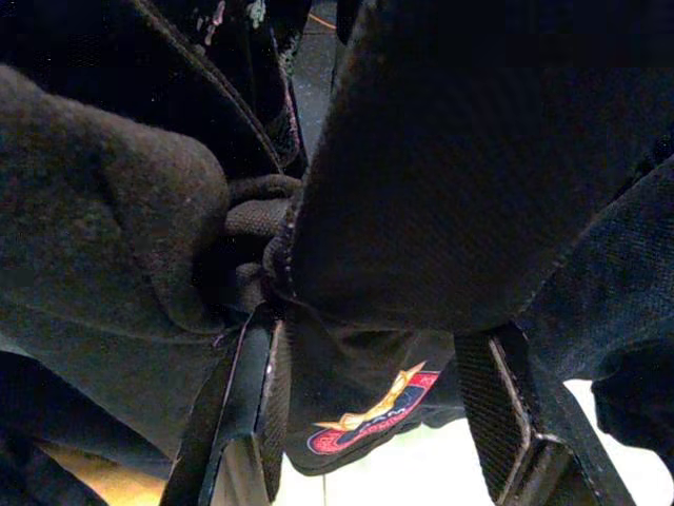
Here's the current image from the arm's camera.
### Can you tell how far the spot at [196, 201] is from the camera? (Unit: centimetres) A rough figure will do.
Approx. 8 centimetres.

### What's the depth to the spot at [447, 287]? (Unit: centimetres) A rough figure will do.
Approx. 7 centimetres.

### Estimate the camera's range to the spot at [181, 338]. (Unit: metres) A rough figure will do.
Approx. 0.10 metres.

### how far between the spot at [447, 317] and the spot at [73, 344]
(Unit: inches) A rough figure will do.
Approx. 4 inches.

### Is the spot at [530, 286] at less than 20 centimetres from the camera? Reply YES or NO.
YES.

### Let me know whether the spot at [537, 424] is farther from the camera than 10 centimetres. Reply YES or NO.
NO.

